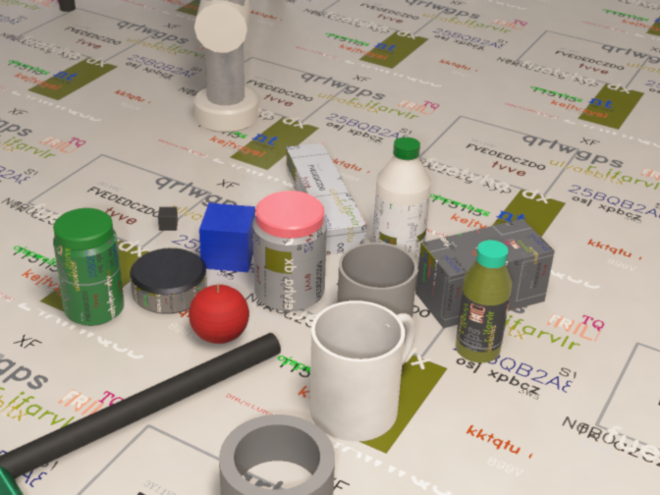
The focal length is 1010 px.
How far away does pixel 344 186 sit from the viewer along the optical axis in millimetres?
1267

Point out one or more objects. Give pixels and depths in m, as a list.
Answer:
- cube (168, 218): 1.231 m
- box (459, 256): 1.091 m
- can (167, 280): 1.104 m
- bottle (484, 304): 1.017 m

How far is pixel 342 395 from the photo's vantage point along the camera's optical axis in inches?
36.73

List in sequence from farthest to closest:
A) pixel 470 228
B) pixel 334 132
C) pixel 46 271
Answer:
pixel 334 132, pixel 470 228, pixel 46 271

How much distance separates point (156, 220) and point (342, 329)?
1.219 ft

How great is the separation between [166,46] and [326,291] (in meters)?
0.703

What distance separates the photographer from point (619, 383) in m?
1.042

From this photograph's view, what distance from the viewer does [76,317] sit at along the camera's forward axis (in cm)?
108.1

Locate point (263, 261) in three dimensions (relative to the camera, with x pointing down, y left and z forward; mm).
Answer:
(15, 72, 1088)

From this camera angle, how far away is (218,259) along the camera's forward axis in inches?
46.10

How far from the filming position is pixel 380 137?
144.6cm

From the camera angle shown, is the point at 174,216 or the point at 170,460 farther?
the point at 174,216

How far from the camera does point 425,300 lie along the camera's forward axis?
113.1 centimetres

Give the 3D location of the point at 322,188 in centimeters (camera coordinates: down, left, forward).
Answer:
(-7.4, 0.9, 126.2)

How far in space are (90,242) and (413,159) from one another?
363 millimetres

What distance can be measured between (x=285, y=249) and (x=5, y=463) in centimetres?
35.1

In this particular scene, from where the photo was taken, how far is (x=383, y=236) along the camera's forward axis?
1.168m

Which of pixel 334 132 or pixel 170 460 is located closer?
pixel 170 460
